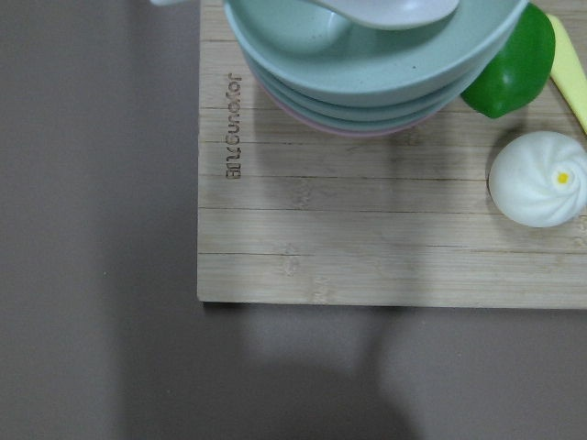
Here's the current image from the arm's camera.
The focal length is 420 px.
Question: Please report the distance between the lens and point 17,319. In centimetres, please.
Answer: 30.9

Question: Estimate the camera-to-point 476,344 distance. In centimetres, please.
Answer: 30.3

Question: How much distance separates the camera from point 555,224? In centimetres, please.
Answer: 26.3

